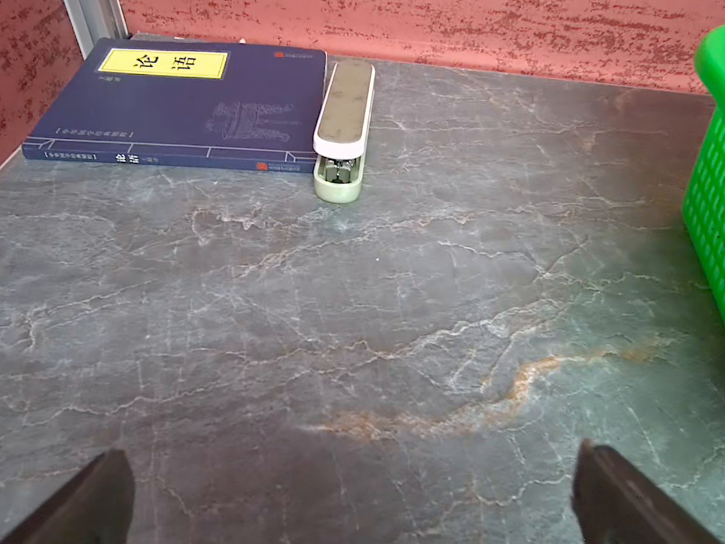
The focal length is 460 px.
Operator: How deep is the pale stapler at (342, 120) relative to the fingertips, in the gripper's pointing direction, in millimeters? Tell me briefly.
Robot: The pale stapler at (342, 120): 200 mm.
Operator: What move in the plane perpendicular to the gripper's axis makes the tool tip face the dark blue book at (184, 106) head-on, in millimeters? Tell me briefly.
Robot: Just 120 mm left and 1 mm up.
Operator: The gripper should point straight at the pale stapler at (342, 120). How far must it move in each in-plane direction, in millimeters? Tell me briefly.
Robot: Roughly 7 mm left and 9 mm up.
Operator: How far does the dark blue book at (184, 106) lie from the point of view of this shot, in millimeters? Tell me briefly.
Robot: The depth is 325 mm.
